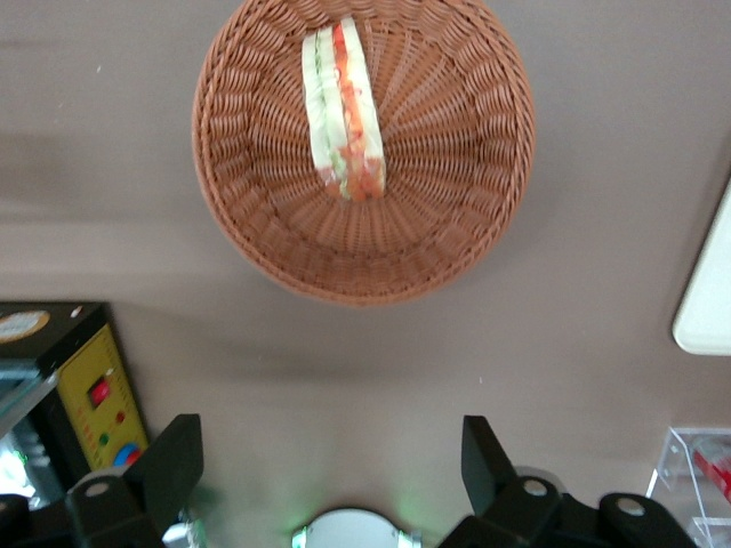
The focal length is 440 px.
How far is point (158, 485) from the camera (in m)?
0.12
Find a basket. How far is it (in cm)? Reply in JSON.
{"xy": [240, 206], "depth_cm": 42.5}
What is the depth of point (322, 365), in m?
0.55
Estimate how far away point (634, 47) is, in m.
0.38
